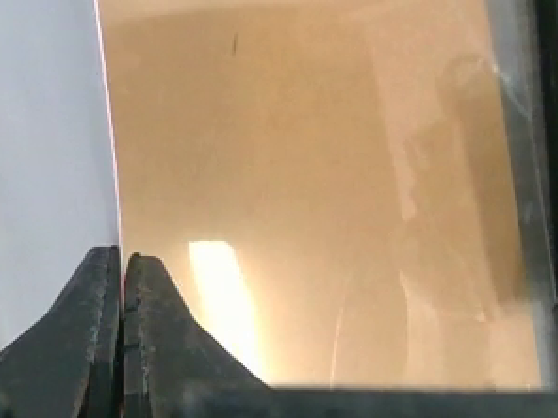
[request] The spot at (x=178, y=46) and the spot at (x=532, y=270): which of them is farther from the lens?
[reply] The spot at (x=532, y=270).
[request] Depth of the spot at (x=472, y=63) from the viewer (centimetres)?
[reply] 50.9 centimetres.
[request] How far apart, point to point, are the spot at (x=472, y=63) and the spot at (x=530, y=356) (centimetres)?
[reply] 17.7 centimetres.
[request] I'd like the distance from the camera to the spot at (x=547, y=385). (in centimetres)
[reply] 51.8 centimetres.
